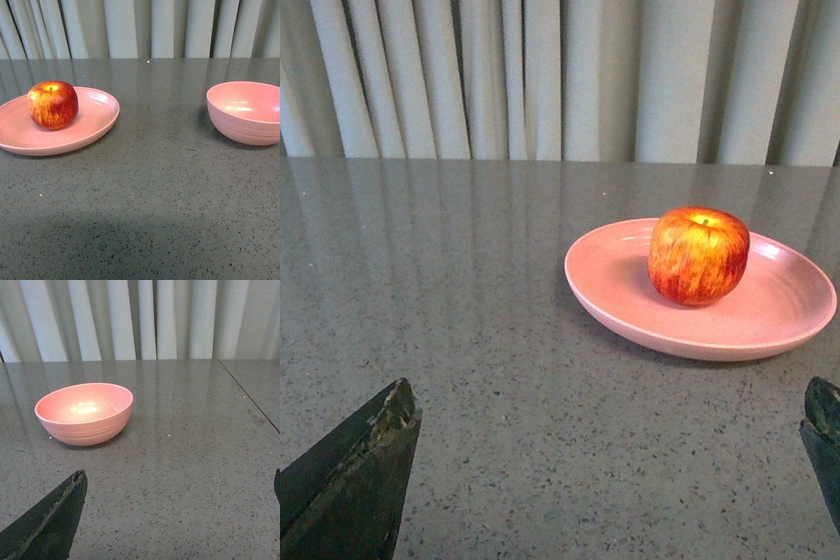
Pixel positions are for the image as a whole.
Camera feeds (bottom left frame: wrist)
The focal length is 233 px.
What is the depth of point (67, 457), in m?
0.299
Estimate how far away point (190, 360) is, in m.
0.685
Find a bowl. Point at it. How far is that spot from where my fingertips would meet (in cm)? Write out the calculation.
Where the fingertips would meet: pixel (173, 474), depth ≈ 10.0 cm
Bowl: pixel (84, 413), depth ≈ 39.0 cm
Forward = object depth - fingertip depth = 39.0 - 10.0 = 29.0 cm
Right of the fingertips ≈ -12.6 cm
Down from the fingertips ≈ -3.7 cm
Straight-line distance = sqrt(forward^2 + right^2 + down^2) = sqrt(29.0^2 + (-12.6)^2 + (-3.7)^2) = 31.8 cm
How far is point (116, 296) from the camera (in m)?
0.612
